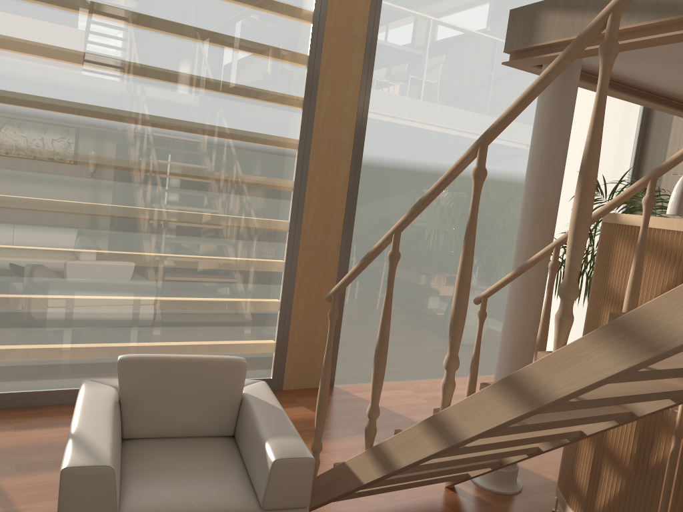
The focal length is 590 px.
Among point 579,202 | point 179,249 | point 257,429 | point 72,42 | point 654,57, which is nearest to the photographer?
point 579,202

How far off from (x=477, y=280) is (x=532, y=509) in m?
2.52

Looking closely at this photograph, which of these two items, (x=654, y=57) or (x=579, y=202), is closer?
(x=579, y=202)

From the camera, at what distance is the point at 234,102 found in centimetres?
408

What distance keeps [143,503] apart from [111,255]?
82.2 inches

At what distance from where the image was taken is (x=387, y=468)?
226 centimetres

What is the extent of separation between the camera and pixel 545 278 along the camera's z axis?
3301 millimetres

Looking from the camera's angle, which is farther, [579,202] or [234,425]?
[234,425]

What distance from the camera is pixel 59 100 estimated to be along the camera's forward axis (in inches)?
140

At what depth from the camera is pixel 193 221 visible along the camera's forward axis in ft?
13.3

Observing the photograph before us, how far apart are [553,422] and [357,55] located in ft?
10.6

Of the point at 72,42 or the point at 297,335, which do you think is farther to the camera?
the point at 297,335

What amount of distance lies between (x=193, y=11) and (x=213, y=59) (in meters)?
0.31

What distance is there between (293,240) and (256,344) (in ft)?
2.73

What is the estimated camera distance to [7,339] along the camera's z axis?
361 cm

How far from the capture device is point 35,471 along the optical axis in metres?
2.98

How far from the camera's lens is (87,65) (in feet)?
11.8

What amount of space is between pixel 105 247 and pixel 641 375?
322cm

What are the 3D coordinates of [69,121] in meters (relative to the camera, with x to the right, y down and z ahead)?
(-1.66, -0.82, 3.60)

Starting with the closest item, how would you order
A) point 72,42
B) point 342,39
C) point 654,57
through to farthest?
point 654,57, point 72,42, point 342,39

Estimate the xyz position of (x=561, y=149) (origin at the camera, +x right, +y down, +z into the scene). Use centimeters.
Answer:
(119, -58, 320)

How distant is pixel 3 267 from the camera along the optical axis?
355 cm

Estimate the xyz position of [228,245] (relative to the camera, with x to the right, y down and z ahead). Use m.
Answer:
(-0.81, -0.08, 4.22)
